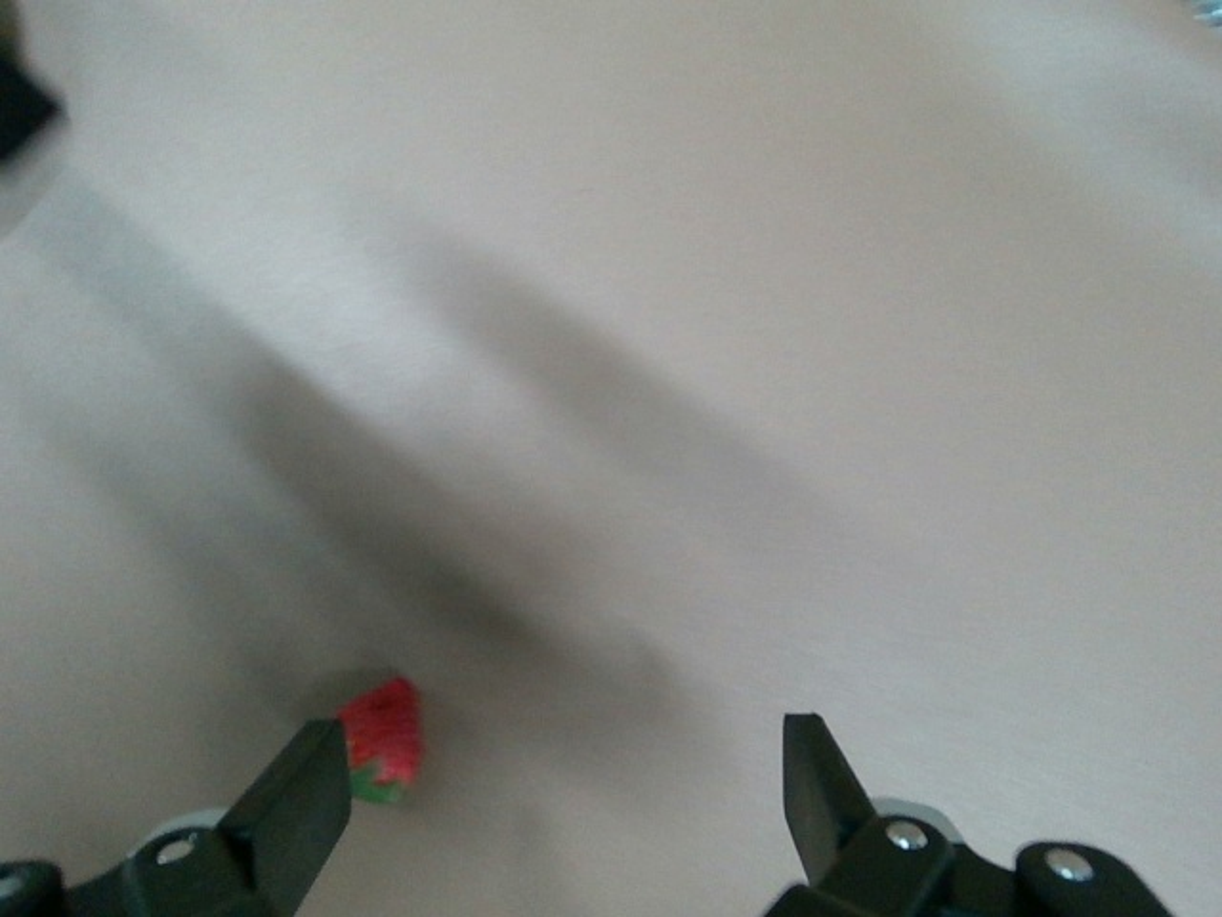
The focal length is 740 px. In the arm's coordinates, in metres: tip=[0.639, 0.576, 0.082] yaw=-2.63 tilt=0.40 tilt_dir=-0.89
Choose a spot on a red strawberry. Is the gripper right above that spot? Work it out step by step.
Red strawberry: pixel (384, 734)
Going straight down, the gripper lands at: (597, 712)
Gap right in the picture ≈ -0.065 m
Gap up in the picture ≈ -0.006 m
Picture right, in the arm's axes = (cos(yaw), sin(yaw)) = (cos(-2.63), sin(-2.63)) = (-0.872, -0.490)
Picture up, in the arm's axes = (-sin(yaw), cos(yaw)) = (0.490, -0.872)
Move = gap right × picture right + gap up × picture up = -0.065 × (-0.872, -0.490) + (-0.006) × (0.490, -0.872) = (0.054, 0.037) m
Target = tip + move = (0.639, 0.576) + (0.054, 0.037) = (0.693, 0.613) m
Distance to move = √(0.054² + 0.037²) = 0.065 m
Lined up (within 0.02 m)? 0.065 ≥ 0.02, so no
